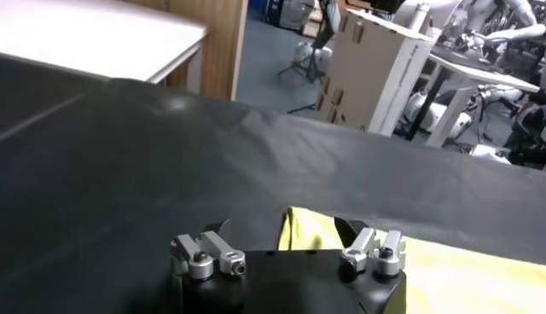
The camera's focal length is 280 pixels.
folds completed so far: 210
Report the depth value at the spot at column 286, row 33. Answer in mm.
5029

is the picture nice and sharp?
no, it's a bit soft and blurry, especially in the background.

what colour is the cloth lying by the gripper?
it's bright yellow.

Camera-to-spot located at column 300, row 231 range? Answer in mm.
232

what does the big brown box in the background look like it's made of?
cardboard, by the look of it

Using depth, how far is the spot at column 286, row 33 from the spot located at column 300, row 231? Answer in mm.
5321

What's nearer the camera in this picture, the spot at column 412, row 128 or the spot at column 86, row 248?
spot at column 86, row 248

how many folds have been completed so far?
210 folds have been completed so far.

